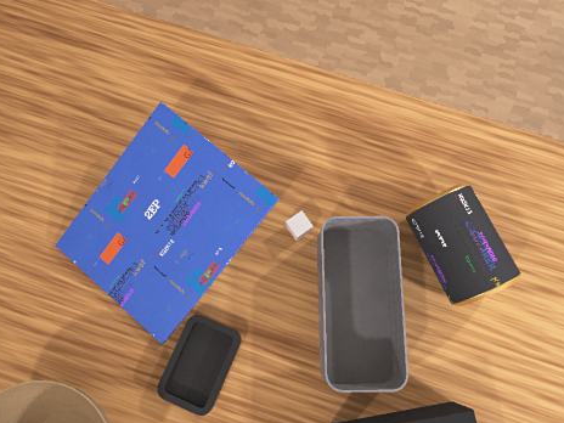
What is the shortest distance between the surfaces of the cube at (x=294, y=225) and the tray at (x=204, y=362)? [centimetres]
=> 12
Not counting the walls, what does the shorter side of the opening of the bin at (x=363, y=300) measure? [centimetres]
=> 7
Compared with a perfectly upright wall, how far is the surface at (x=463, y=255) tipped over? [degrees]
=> 63
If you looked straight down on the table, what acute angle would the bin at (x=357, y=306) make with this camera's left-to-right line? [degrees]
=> 89
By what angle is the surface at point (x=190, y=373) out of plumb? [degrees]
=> 90
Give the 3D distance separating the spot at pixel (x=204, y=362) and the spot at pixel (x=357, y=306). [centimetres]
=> 17
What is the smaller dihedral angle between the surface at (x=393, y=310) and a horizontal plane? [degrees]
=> 88
